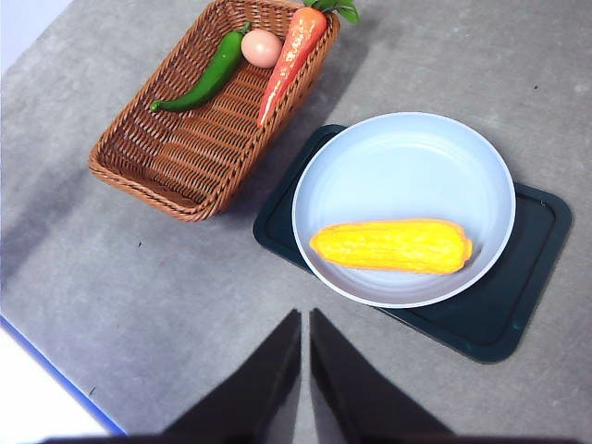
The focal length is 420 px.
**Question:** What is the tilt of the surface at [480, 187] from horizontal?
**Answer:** approx. 31 deg

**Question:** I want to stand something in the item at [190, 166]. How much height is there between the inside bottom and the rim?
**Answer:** approx. 5.4 centimeters

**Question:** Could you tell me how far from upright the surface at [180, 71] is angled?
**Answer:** approx. 20 deg

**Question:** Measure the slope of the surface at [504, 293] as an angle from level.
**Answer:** approx. 1 deg

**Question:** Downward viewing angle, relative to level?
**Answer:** approx. 59 deg

